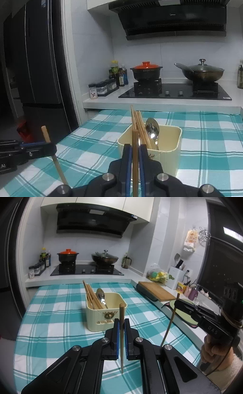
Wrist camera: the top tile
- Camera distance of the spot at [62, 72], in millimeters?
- 950mm.
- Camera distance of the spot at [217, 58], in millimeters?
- 1043mm.
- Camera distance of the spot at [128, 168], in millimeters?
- 87mm.
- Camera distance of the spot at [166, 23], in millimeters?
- 1025mm.
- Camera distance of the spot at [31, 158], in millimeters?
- 143mm.
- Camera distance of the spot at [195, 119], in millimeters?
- 659mm.
